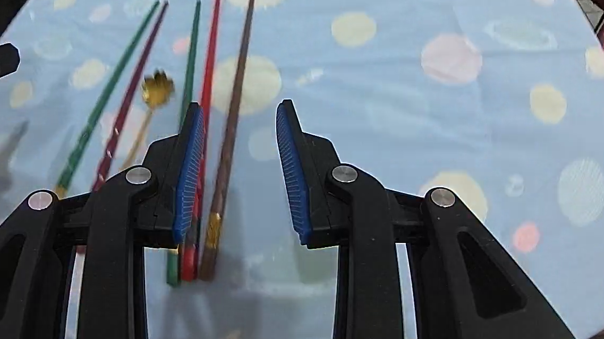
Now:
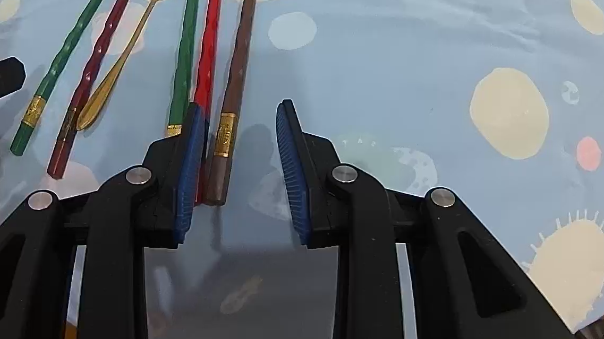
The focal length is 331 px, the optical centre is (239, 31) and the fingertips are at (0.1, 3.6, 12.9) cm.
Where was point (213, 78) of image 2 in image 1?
[203, 184]
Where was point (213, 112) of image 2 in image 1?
[204, 213]
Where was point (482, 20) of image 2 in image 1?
[435, 128]
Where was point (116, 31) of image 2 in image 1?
[121, 134]
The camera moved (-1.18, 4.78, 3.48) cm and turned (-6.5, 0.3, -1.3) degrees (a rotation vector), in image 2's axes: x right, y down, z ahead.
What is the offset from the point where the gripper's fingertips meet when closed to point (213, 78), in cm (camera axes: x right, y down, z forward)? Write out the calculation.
In image 1: (203, 184)
Lens distortion: too large to triangulate
Depth by eye ≈ 15.9 cm
Right of the camera = (x − centre x) × depth ÷ focal length = (213 − 239) × 15.9 ÷ 331 = -1.2 cm
Down from the camera = (y − centre y) × depth ÷ focal length = (78 − 31) × 15.9 ÷ 331 = 2.3 cm
From the fingertips = (right, down, depth) − fingertips = (-1.2, 2.3, 15.9) − (0.1, 3.6, 12.9) = (-1.3, -1.3, 3.0) cm
Between the fingers? no
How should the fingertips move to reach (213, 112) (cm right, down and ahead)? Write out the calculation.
In image 1: (204, 213)
Lens distortion: too large to triangulate
Depth by eye ≈ 14.8 cm
Right of the camera = (x − centre x) × depth ÷ focal length = (213 − 239) × 14.8 ÷ 331 = -1.2 cm
Down from the camera = (y − centre y) × depth ÷ focal length = (112 − 31) × 14.8 ÷ 331 = 3.6 cm
From the fingertips = (right, down, depth) − fingertips = (-1.2, 3.6, 14.8) − (0.1, 3.6, 12.9) = (-1.3, 0.0, 1.9) cm
Between the fingers? no
